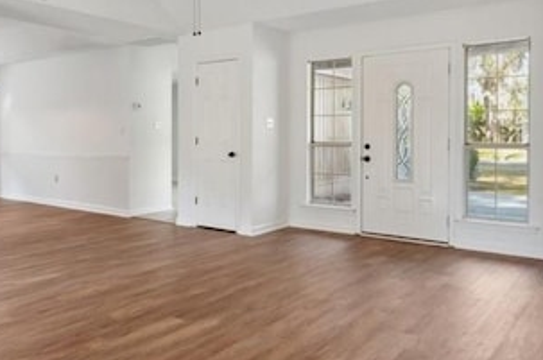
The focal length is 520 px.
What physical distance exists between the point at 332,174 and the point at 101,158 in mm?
3839

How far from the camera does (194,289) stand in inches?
167

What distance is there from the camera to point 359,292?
4.34 m

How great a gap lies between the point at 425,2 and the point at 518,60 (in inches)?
43.8

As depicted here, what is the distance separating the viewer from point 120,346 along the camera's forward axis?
303cm

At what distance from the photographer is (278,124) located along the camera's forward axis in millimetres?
7005

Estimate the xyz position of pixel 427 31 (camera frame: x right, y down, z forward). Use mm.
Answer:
(1679, -1676, 6149)

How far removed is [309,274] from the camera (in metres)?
4.81

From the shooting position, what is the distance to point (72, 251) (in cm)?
544

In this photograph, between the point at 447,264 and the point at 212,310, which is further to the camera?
the point at 447,264

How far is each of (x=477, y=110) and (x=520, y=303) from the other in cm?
245

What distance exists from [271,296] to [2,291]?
2.15 m

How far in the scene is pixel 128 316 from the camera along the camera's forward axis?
3537mm

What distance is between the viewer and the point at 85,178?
28.2 feet

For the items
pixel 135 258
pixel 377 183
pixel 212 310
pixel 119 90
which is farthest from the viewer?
pixel 119 90

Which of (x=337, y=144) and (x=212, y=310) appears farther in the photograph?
(x=337, y=144)

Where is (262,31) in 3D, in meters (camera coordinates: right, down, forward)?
(-0.14, -1.89, 6.58)

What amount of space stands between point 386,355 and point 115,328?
162 centimetres

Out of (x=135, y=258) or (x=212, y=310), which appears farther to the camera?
(x=135, y=258)

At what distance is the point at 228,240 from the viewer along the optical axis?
6212mm

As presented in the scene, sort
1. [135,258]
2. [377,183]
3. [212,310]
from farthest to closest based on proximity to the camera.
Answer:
[377,183] → [135,258] → [212,310]

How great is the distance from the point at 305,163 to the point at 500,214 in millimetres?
2262

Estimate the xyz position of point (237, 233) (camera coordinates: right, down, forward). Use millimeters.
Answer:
(-470, 666, 6654)
